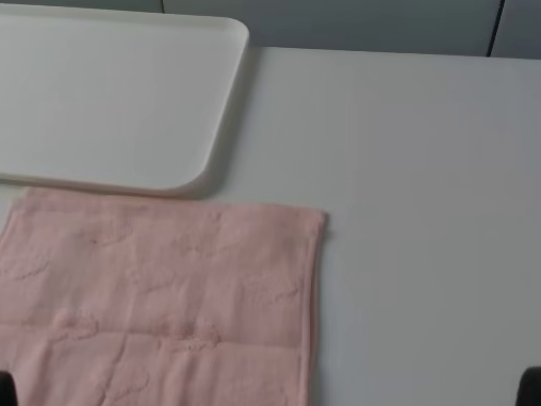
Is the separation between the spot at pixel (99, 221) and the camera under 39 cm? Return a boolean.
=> False
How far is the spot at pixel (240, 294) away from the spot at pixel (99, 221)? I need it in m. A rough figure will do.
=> 0.13 m.
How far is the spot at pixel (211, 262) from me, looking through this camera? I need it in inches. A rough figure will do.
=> 18 in.
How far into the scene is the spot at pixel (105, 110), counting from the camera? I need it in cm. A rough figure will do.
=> 58 cm.
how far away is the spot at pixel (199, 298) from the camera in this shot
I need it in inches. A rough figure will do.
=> 17 in.
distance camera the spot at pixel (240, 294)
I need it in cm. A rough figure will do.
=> 44 cm.
